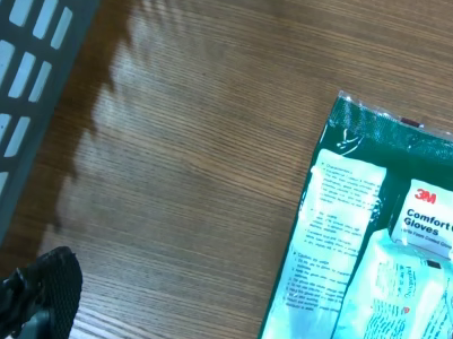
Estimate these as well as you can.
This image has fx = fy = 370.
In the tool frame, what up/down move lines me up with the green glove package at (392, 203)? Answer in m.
0.091 meters down
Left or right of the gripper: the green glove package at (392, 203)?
right
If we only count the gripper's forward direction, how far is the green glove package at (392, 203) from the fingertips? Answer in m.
0.151 meters
